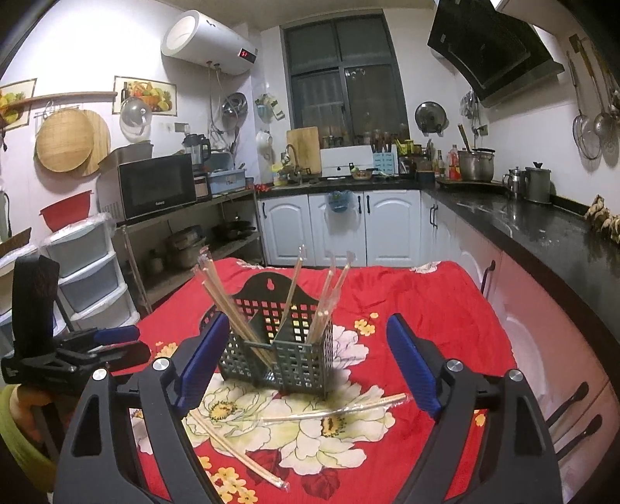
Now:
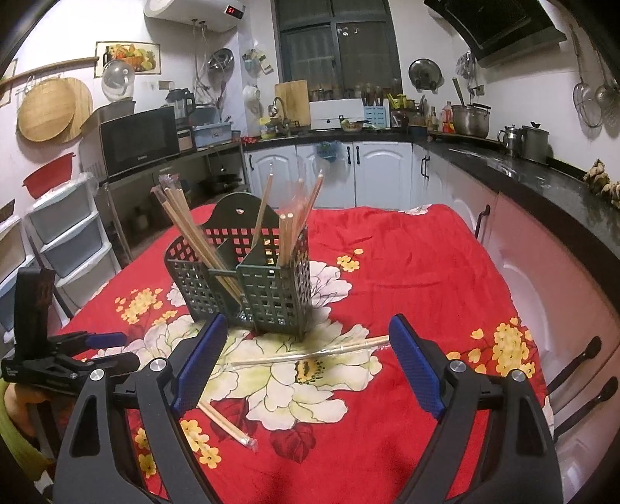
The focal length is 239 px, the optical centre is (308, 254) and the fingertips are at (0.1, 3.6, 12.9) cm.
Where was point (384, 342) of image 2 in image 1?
[397, 400]
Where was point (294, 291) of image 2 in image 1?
[322, 363]
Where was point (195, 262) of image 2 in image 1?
[230, 333]
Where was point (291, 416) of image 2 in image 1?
[319, 463]
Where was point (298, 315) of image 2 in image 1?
[323, 379]
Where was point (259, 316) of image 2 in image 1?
[287, 379]
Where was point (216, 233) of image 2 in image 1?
[246, 304]
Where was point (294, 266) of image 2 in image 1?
[323, 344]
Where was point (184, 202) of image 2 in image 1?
[216, 274]
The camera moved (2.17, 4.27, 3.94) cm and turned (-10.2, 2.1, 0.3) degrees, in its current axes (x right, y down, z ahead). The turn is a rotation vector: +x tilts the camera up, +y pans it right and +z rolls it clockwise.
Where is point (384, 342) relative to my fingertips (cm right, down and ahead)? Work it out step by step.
In image 1: (397, 400)
Lens distortion: too large to triangulate
Depth by eye ≈ 25.1 cm
Right of the camera ≈ 8.8 cm
Down from the camera ≈ 10.1 cm
Offset = (right, down, depth) − fingertips = (8.8, 10.1, 25.1) − (0.1, 3.6, 12.9) = (8.7, 6.5, 12.2) cm
Between the fingers? no
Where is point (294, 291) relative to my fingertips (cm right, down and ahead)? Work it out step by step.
In image 1: (322, 363)
Lens distortion: too large to triangulate
Depth by eye ≈ 24.6 cm
Right of the camera = (x − centre x) × depth ÷ focal length = (294 − 308) × 24.6 ÷ 239 = -1.4 cm
Down from the camera = (y − centre y) × depth ÷ focal length = (291 − 254) × 24.6 ÷ 239 = 3.8 cm
Offset = (right, down, depth) − fingertips = (-1.4, 3.8, 24.6) − (0.1, 3.6, 12.9) = (-1.5, 0.2, 11.7) cm
Between the fingers? no
